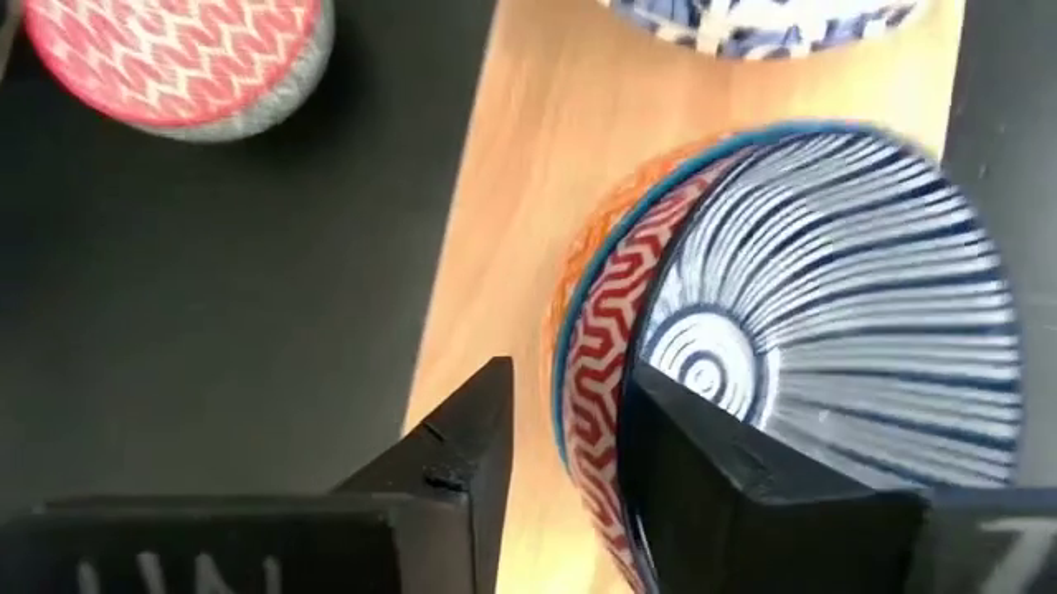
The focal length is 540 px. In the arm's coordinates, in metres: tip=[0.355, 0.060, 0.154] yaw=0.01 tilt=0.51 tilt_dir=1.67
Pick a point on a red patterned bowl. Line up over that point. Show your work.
Red patterned bowl: pixel (195, 68)
Spot straight below the gripper: (578, 388)
Gap right in the image ≈ -0.148 m
Gap up in the image ≈ 0.123 m
Image right, in the arm's axes = (cos(yaw), sin(yaw)) = (cos(0.01), sin(0.01)) = (1.000, 0.010)
Image up, in the arm's axes = (-sin(yaw), cos(yaw)) = (-0.010, 1.000)
Move = gap right · image right + gap up · image up = -0.148 · (1.000, 0.010) + 0.123 · (-0.010, 1.000) = (-0.149, 0.122) m
Goal = tip + move = (0.355, 0.060) + (-0.149, 0.122) = (0.206, 0.182) m
Length of the move = √((-0.149)² + 0.122²) = 0.193 m
Lined up to begin with (within 0.02 m)? 0.193 ≥ 0.02, so no
